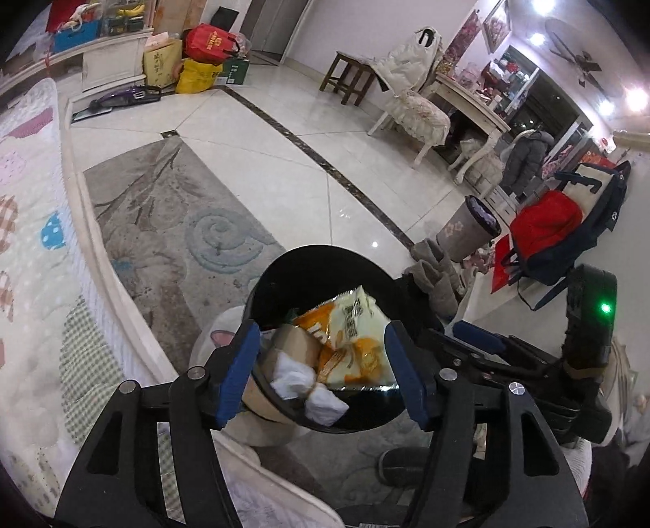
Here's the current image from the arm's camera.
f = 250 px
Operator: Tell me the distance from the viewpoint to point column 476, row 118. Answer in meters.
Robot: 1.623
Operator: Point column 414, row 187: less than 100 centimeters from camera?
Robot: No
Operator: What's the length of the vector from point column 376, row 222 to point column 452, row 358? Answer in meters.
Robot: 0.997
